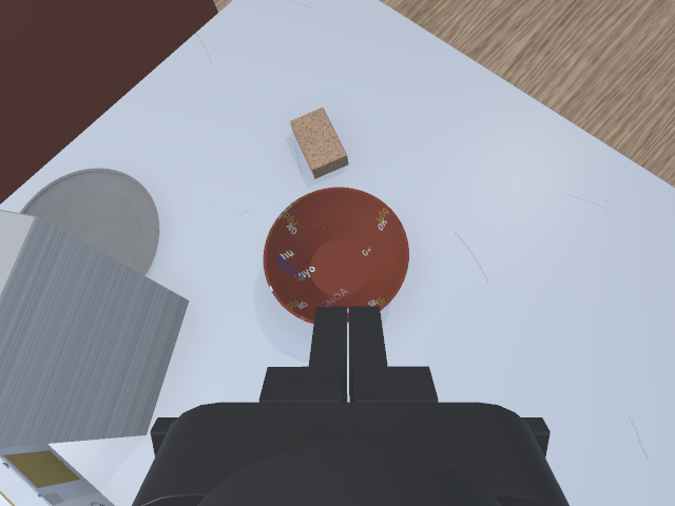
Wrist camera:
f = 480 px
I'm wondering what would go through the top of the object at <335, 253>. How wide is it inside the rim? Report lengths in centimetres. 10.8
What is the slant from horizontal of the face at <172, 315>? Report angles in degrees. 90
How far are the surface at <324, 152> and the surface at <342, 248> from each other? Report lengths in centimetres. 8.7
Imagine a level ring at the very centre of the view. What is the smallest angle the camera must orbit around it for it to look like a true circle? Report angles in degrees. 19
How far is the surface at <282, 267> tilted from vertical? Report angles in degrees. 38
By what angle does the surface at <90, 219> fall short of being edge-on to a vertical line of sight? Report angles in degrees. 90
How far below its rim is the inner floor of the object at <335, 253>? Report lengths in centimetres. 3.6
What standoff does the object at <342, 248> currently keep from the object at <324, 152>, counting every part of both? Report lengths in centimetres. 3.7
